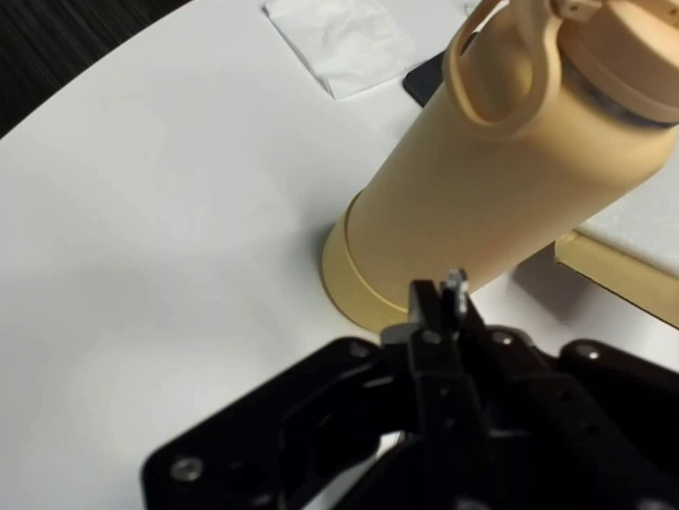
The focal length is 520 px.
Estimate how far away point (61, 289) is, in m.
0.29
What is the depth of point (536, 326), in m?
0.39
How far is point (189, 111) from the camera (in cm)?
36.6
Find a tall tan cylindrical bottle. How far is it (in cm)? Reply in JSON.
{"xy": [542, 133], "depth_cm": 17.9}
